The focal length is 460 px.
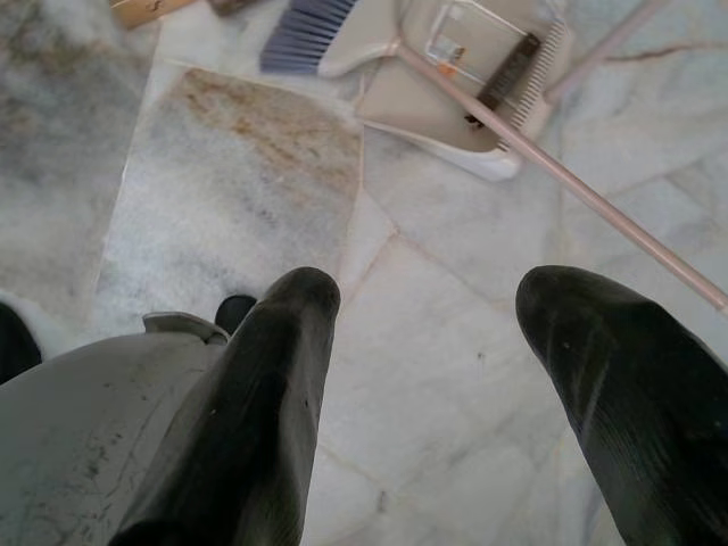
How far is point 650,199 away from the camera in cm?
80.1

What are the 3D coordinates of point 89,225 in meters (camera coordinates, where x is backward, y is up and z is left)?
(-0.623, 0.057, 0.376)

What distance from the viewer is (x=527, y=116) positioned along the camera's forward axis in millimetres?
661

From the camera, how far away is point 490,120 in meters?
0.632

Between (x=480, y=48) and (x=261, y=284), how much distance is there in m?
0.496

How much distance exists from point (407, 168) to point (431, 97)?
11.7cm

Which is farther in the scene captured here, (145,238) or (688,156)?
(688,156)

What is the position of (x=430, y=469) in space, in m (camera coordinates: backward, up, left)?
(-0.713, -0.313, -0.102)

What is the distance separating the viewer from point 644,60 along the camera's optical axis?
79.4cm

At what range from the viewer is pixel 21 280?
2.000ft

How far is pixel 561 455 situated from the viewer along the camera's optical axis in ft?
2.484

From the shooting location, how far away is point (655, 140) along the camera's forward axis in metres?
0.804

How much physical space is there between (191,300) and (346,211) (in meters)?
0.256

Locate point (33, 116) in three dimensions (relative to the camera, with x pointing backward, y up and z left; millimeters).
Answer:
(-609, 202, 442)

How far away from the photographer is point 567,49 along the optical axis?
0.716 metres

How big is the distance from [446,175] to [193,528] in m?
0.672

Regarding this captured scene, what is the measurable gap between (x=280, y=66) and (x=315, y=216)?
0.722 ft

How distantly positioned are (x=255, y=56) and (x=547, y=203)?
50.4 centimetres

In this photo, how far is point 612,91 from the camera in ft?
2.553

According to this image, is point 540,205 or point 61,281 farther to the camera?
point 540,205
